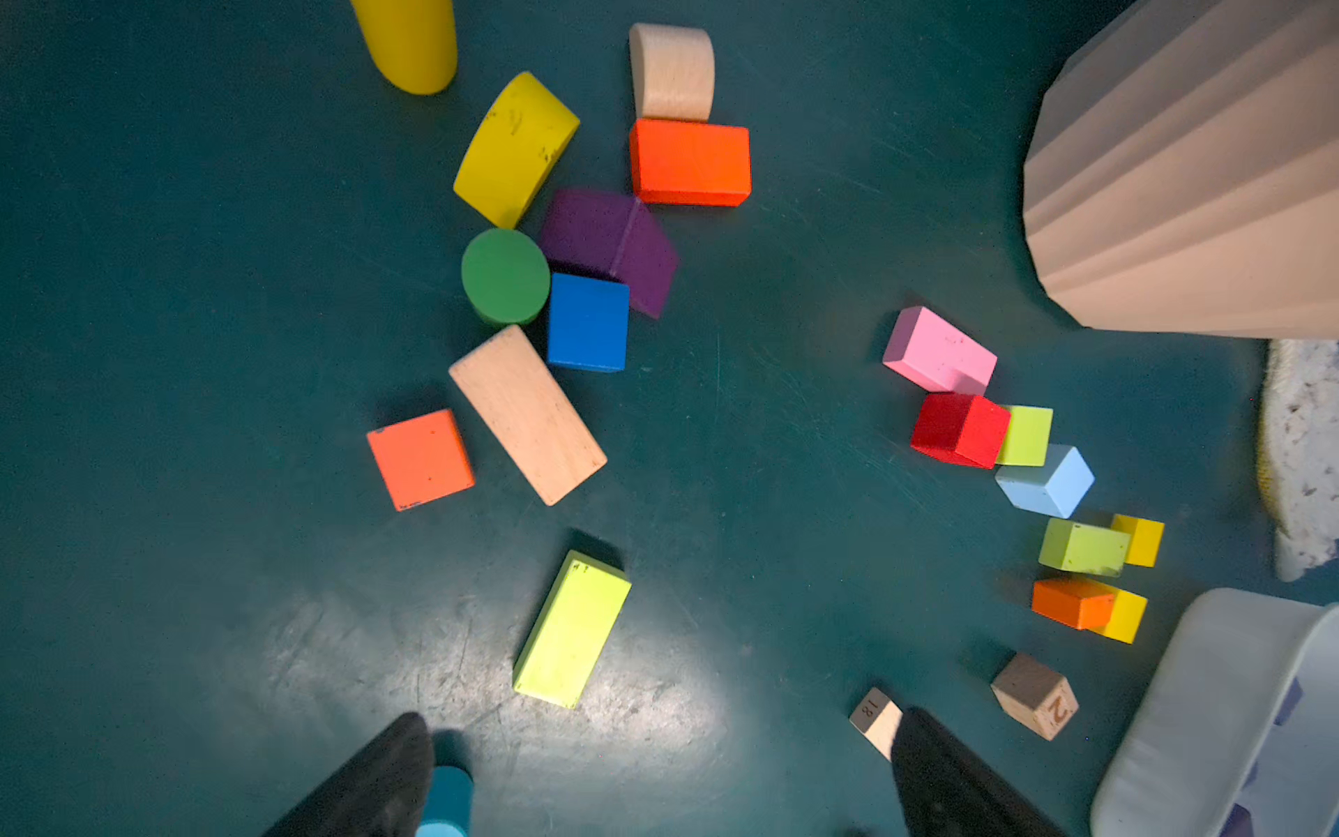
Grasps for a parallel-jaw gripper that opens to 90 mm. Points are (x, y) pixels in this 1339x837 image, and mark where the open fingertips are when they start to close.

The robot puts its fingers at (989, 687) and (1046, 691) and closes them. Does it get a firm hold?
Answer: Yes

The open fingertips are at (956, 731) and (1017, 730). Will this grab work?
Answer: No

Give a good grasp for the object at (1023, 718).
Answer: [[994, 718], [1045, 661]]

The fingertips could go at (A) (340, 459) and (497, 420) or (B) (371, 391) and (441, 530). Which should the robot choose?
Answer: B

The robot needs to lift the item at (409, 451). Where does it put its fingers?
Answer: [[410, 399], [444, 508]]

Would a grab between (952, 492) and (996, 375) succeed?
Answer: Yes

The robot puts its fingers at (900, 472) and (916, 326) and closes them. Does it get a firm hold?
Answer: No

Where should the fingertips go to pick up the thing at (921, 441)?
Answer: [[921, 474], [977, 330]]

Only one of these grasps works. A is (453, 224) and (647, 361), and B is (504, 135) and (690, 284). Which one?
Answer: A

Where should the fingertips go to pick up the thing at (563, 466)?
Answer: [[435, 269], [634, 379]]

